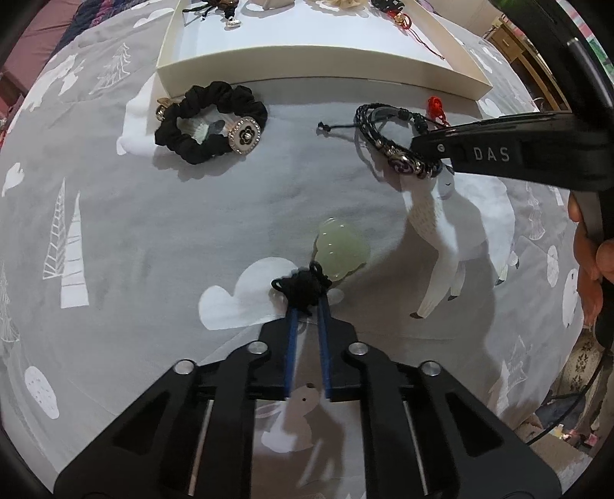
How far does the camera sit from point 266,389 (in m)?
0.064

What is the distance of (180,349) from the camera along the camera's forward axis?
0.368 ft

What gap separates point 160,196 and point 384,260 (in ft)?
0.469

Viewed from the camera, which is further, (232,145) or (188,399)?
(232,145)

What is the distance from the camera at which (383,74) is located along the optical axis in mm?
156

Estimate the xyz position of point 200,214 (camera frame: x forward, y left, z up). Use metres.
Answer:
(0.126, 0.061, 0.017)

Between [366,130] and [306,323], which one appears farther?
[366,130]

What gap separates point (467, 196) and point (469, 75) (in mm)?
183

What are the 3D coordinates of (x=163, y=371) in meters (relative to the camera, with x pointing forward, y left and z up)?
(0.107, 0.086, -0.076)

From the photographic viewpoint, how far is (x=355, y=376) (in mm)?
68

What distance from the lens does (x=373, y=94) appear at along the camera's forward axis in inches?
6.30

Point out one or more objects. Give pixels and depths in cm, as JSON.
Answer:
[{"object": "pale green pendant", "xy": [341, 245], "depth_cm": 13.4}]

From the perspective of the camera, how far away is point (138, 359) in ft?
0.345

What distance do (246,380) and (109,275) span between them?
0.118 metres

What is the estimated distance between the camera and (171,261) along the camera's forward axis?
0.119m

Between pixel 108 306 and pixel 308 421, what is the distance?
5.68 inches

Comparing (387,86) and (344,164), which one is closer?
(344,164)

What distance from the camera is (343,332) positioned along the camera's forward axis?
0.295 feet
